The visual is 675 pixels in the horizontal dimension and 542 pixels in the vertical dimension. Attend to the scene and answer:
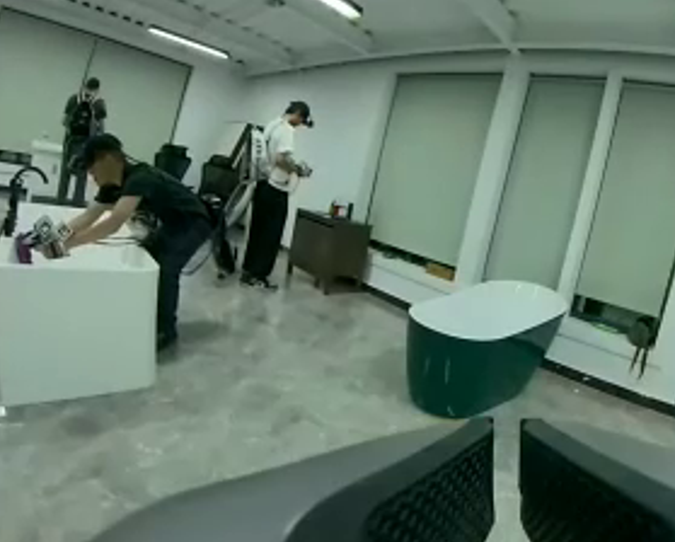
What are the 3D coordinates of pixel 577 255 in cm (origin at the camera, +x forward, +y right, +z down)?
(242.9, 183.5, -11.1)

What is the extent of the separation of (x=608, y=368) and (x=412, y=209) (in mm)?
2558

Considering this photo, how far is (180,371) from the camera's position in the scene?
202.7 centimetres

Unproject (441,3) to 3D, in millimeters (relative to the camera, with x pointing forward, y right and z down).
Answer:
(2726, 708, -2376)

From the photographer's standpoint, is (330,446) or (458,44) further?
(458,44)

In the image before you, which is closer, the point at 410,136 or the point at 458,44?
the point at 458,44

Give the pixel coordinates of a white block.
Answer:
(66, 318)

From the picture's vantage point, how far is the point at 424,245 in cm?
376.8

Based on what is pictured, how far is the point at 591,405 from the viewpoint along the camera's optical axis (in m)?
1.952

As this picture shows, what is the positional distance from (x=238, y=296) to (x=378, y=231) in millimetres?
1745

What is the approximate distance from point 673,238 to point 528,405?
65.20 inches

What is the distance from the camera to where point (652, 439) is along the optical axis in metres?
1.501

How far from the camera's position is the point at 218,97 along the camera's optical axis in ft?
21.725

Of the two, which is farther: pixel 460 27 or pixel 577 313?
pixel 460 27

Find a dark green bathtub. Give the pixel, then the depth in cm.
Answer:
[485, 344], 163.8 cm

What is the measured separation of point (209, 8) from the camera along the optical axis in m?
4.369

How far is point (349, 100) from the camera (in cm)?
458.0

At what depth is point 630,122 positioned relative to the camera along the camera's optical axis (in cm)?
206.9

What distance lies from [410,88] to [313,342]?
120.00 inches
